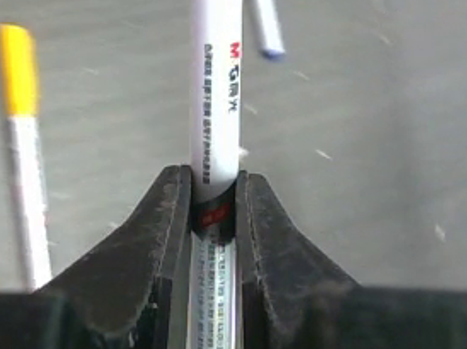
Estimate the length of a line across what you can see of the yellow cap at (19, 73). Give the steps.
Real size ≈ 4.0 cm
Endpoints: (14, 26), (24, 114)
Size in the image = √((24 − 14)² + (114 − 26)²) = 89 px
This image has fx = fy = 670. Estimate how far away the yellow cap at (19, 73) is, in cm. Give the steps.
Depth = focal length × real size ÷ size in the image = 670 × 4.0 ÷ 89 = 30.1 cm
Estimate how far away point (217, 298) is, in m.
0.153
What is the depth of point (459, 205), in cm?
48.7
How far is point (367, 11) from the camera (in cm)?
44.3
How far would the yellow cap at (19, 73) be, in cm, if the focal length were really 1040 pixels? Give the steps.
Depth = focal length × real size ÷ size in the image = 1040 × 4.0 ÷ 89 = 46.7 cm
